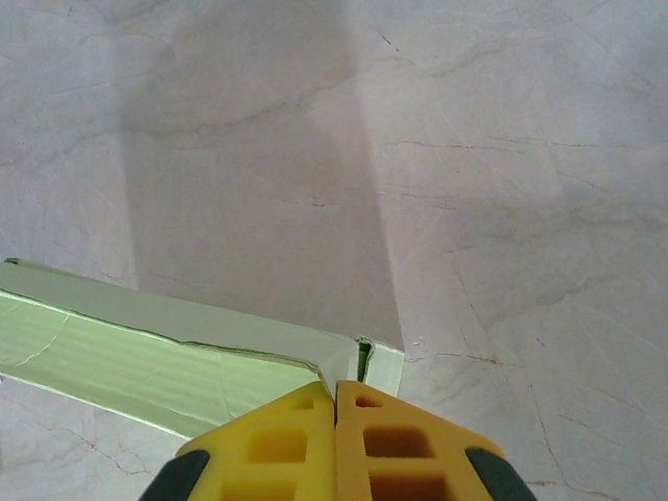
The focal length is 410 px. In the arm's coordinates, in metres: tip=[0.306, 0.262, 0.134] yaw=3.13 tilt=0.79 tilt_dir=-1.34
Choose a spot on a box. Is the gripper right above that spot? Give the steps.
Box: pixel (157, 350)
Going straight down, the gripper lands at: (391, 391)
Gap right in the image ≈ -0.066 m
Gap up in the image ≈ 0.015 m
Image right, in the arm's axes = (cos(yaw), sin(yaw)) = (cos(3.13), sin(3.13)) = (-1.000, 0.012)
Image up, in the arm's axes = (-sin(yaw), cos(yaw)) = (-0.012, -1.000)
Move = gap right × image right + gap up × image up = -0.066 × (-1.000, 0.012) + 0.015 × (-0.012, -1.000) = (0.066, -0.016) m
New position = tip + move = (0.306, 0.262) + (0.066, -0.016) = (0.372, 0.246) m
Distance to move = √(0.066² + (-0.016)²) = 0.068 m
Lined up (within 0.02 m)? 0.068 ≥ 0.02, so no
